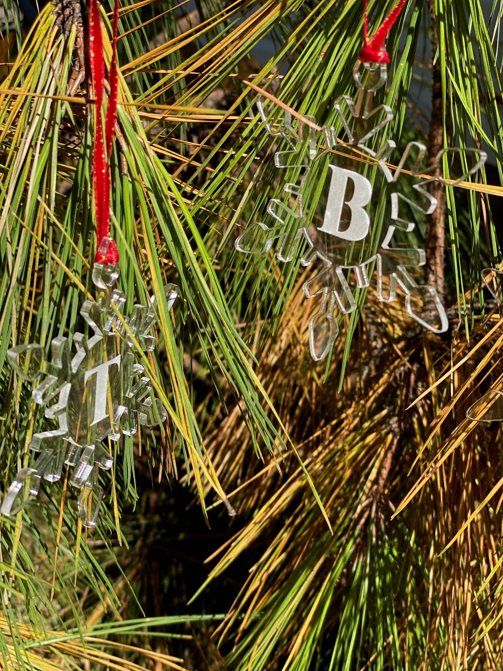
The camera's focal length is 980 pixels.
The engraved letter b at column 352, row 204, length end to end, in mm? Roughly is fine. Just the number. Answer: 20
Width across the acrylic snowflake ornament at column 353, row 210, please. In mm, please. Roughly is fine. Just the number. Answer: 79
